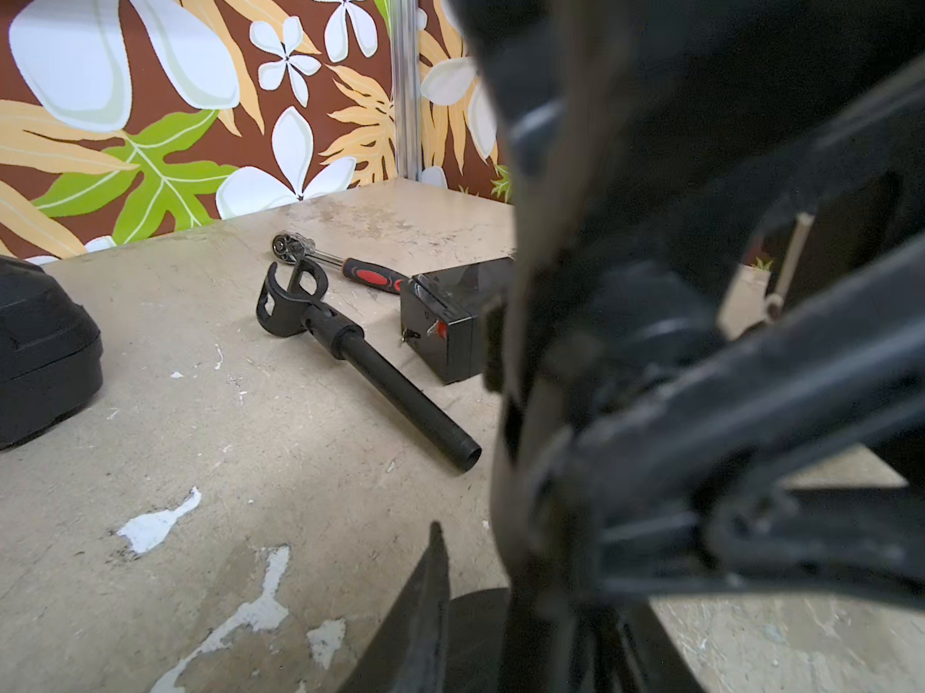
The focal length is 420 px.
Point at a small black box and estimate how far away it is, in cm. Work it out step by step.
Position in the image: (446, 296)
Opposite edges: (452, 267), (473, 374)
Size in the image = √((473 - 452)² + (374 - 267)²) = 109 px
Physical size ≈ 8.1 cm
Depth = focal length · physical size / size in the image = 420 · 8.1 / 109 = 31.2 cm
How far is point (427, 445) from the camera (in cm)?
24.1
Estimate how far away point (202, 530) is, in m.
0.188
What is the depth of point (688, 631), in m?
0.175
